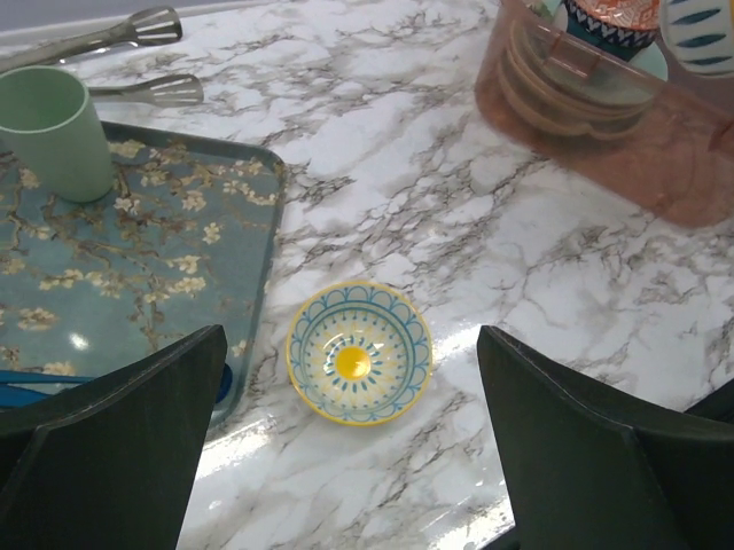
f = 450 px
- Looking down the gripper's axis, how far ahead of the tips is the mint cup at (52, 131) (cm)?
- 23.4 cm.
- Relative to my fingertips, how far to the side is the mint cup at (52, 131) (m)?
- Around 0.244 m to the left.
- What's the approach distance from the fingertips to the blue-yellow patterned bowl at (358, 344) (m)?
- 0.140 m from the fingertips.
